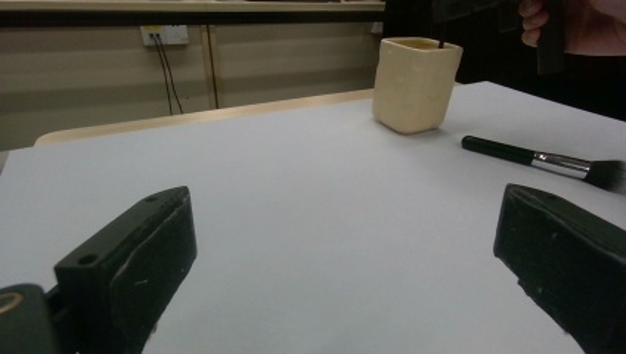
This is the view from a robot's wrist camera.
Input: For a two-finger grasp, how wide is the cup? No need to be exact. Say it as you would aloud.
Output: ten centimetres
Input: Depth to the black handle near column 551, row 46, please. No need to be exact. Say it as you would aloud.
Output: thirty-four centimetres
